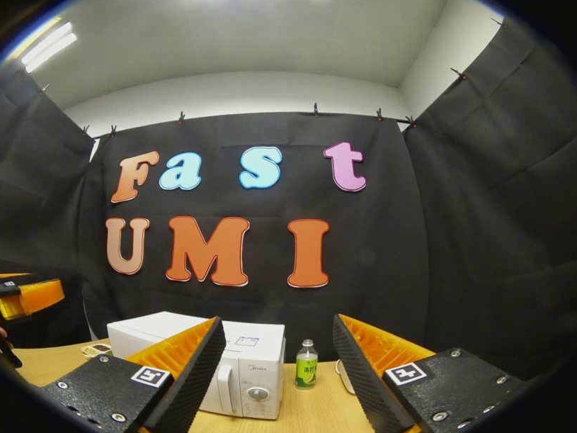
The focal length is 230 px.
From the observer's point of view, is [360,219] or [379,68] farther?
[379,68]

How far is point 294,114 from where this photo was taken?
108.0cm

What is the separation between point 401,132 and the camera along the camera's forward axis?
105.3 centimetres

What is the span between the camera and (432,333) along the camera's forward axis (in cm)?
69.1

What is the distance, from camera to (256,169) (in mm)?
958

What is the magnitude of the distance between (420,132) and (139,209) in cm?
148.7

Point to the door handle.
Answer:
[224, 387]

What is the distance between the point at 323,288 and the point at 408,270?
371 mm

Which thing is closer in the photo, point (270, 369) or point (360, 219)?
point (270, 369)

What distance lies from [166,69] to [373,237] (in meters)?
2.364

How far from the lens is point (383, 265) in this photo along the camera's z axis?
32.68 inches

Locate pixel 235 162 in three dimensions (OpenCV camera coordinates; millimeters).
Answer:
(-236, -275, 969)

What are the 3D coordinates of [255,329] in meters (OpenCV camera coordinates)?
(-0.089, 0.363, 0.565)

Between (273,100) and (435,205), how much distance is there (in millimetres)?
1474

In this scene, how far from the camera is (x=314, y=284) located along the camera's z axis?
815mm

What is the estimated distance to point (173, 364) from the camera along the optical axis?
0.255ft

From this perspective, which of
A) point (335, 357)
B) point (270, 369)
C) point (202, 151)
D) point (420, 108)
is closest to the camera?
point (270, 369)

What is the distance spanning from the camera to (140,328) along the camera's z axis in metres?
0.415
